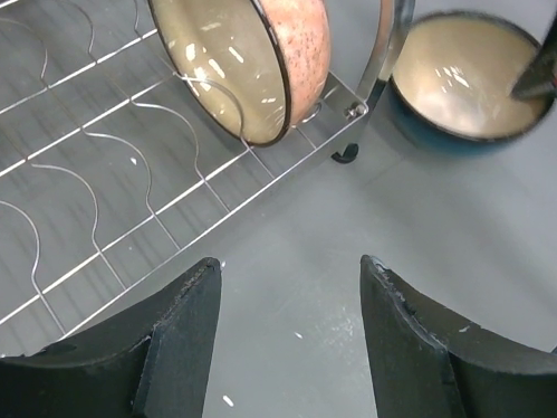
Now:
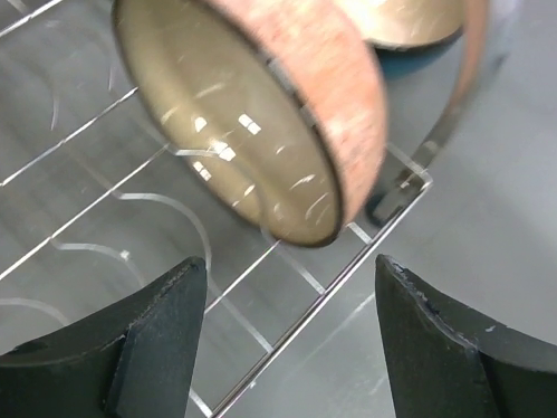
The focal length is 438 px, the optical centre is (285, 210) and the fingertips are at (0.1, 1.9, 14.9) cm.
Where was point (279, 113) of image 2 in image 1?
[258, 46]
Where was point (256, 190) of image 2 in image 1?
[235, 105]
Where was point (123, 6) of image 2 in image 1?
out of view
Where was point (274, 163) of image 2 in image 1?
[251, 85]
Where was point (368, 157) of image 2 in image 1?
[311, 62]
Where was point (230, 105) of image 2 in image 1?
[223, 39]
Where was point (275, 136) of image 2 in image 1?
[254, 65]
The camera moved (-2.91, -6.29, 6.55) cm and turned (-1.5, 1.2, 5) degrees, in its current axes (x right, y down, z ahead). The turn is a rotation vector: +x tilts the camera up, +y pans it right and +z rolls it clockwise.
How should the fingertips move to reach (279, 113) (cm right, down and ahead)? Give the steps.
Same point in image 1: (258, 46)
Lens distortion: small
With the camera's turn undone = (258, 46) rotated by (1.5, -1.2, -5) degrees = (234, 36)
Disparity in y = 36 − 113 = -77 px
Pixels from centre = 36 − 210 = -174 px
Depth = (focal length × move down − pixels from centre × move ahead) ÷ disparity = (438 × (-6.29) − (-174) × 6.55) ÷ (-77) = (-2755.02 − (-1139.7)) ÷ (-77) = -1615.32 ÷ (-77) = 21.0 cm
Right of the camera = (x − centre x) × depth ÷ focal length = (279 − 285) × 21.0 ÷ 438 = -0.3 cm
Down from the camera = (y − centre y) × depth ÷ focal length = (113 − 210) × 21.0 ÷ 438 = -4.7 cm
Offset = (right, down, depth) − fingertips = (-0.3, -4.7, 21.0) − (0.1, 1.9, 14.9) = (-0.4, -6.6, 6.1) cm
If I closed now, would that point be between the fingertips? no
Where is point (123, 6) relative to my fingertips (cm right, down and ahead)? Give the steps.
Same point in image 1: out of view, so can't triangulate
Estimated depth ≈ 16.6 cm
Right of the camera ≈ -6.2 cm
Down from the camera ≈ -7.9 cm
Offset = (right, down, depth) − fingertips = (-6.2, -7.9, 16.6) − (0.1, 1.9, 14.9) = (-6.3, -9.8, 1.7) cm
If I closed now, would that point be between the fingertips? no
